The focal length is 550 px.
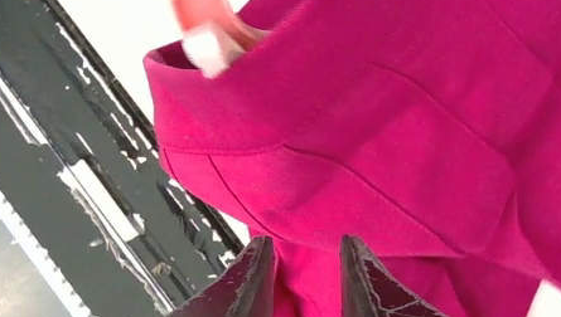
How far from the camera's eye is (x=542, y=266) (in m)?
0.330

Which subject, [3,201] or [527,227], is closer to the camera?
[527,227]

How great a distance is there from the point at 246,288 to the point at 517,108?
26.7cm

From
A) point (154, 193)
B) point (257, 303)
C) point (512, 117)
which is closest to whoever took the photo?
point (257, 303)

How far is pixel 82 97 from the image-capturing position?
41.1 centimetres

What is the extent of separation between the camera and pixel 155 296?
1.299 feet

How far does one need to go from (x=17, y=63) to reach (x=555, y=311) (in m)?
0.422

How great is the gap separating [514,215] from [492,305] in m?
0.062

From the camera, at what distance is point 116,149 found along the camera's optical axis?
0.405 meters

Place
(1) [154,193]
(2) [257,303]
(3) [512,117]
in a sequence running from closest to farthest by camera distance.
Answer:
1. (2) [257,303]
2. (3) [512,117]
3. (1) [154,193]

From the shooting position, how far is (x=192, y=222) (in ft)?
1.295

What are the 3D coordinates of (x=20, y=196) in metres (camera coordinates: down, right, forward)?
(0.029, -0.193, 0.415)

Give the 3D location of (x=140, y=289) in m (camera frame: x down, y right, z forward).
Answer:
(0.096, -0.101, 0.398)

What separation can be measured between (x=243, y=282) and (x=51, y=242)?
0.347m

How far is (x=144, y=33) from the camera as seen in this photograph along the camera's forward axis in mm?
404

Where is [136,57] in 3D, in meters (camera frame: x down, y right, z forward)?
(-0.073, -0.103, 0.404)

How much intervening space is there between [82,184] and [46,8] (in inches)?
5.25

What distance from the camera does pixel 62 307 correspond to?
0.409 meters

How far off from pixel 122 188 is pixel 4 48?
139 mm

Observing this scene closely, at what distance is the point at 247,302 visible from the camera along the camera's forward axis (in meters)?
0.097

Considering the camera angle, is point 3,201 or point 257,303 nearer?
point 257,303

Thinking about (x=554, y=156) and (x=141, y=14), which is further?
(x=141, y=14)

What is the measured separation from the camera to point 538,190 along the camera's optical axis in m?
0.334
